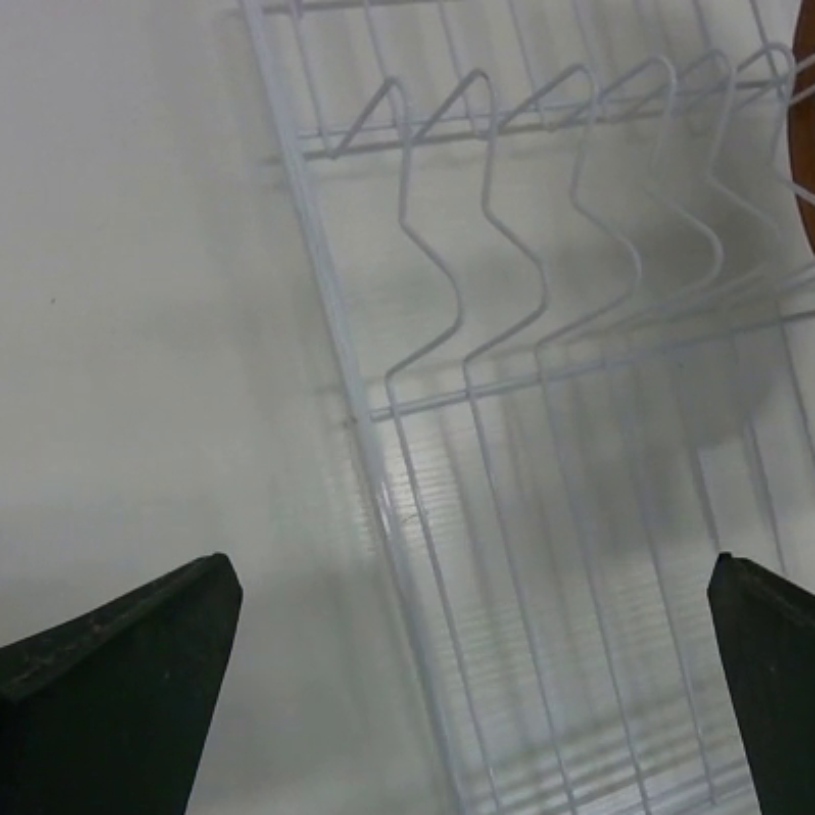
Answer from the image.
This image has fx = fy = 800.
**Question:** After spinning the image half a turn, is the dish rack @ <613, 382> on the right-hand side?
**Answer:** No.

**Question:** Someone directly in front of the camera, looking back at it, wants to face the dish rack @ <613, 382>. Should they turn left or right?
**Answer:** Left.

